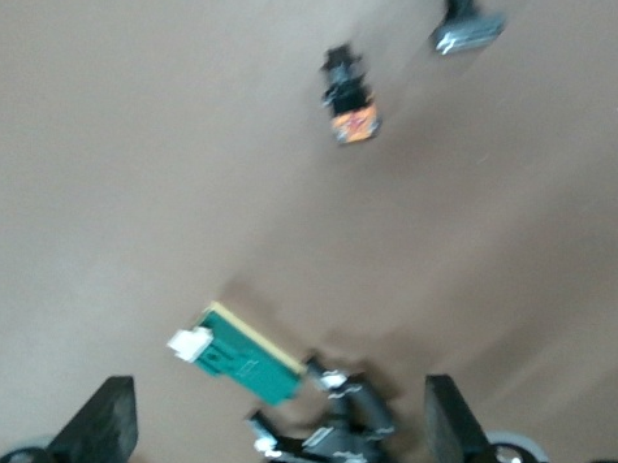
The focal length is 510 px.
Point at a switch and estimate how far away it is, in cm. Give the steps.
Location: (237, 354)
Opposite edges: (193, 326), (292, 396)
Apparent size = √((292 - 193)² + (396 - 326)²) = 121 px
True size ≈ 12.5 cm
Depth = focal length · true size / apparent size = 510 · 12.5 / 121 = 52.7 cm
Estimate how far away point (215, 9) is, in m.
0.41
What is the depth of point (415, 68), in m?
0.42
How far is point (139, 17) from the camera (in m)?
0.42
